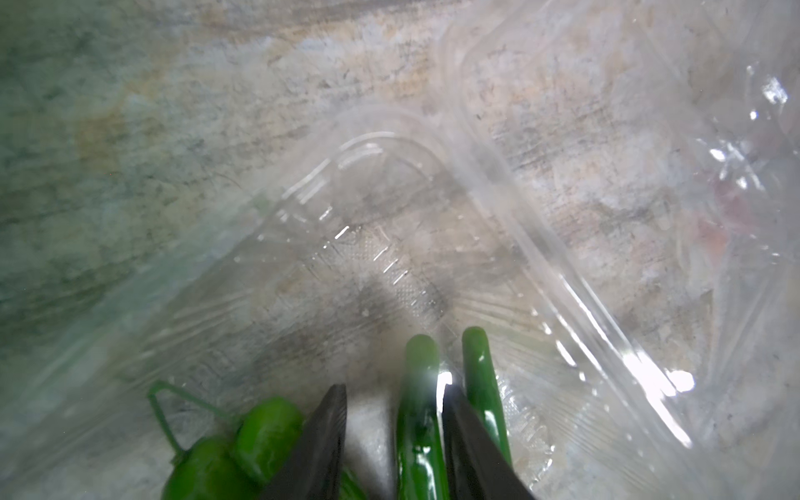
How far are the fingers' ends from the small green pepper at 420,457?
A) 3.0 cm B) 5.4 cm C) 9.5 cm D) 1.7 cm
D)

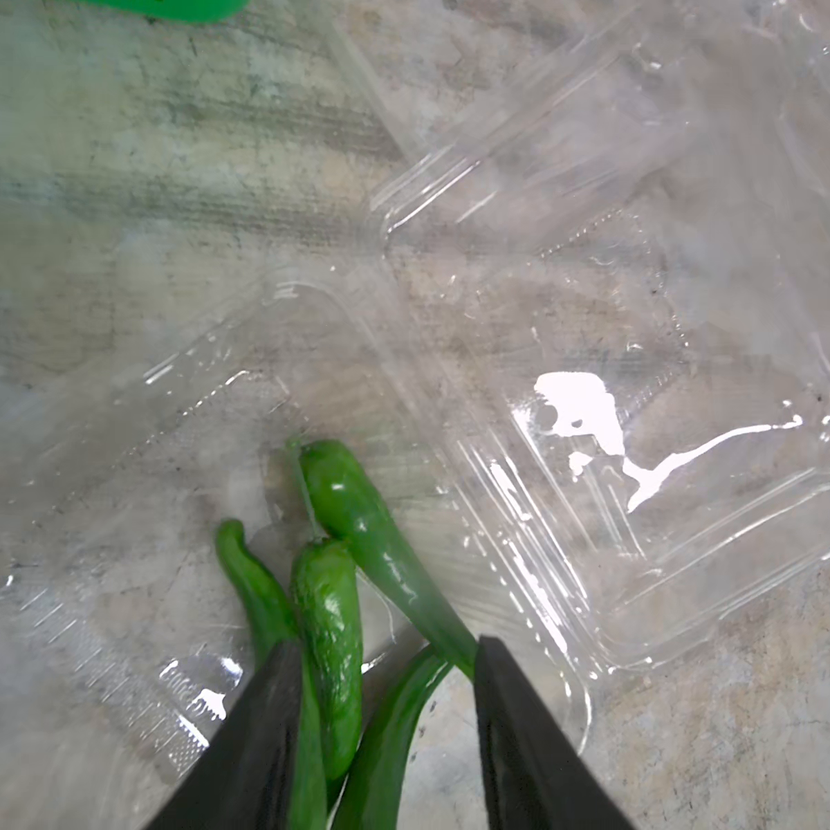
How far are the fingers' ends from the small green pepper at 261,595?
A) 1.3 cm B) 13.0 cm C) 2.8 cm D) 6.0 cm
D)

